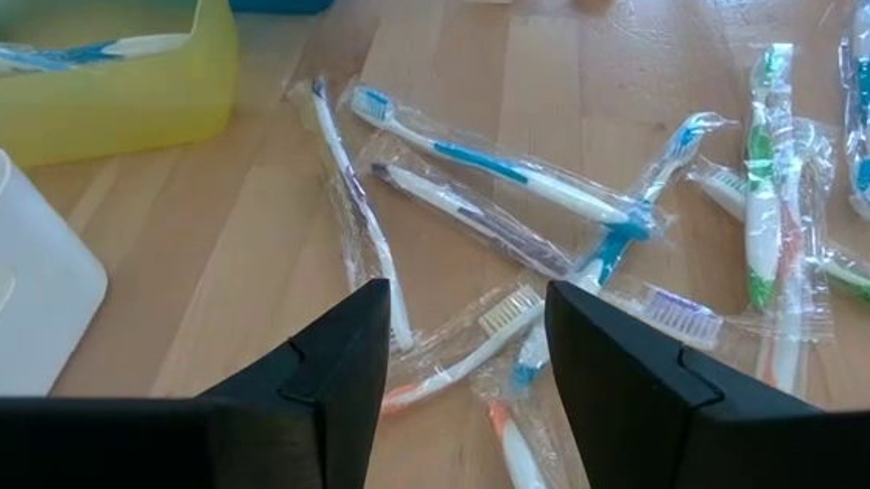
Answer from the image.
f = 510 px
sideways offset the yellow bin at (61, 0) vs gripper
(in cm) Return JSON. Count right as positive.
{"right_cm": -25.2}
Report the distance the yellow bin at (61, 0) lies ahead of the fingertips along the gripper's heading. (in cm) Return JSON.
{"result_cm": 26.6}
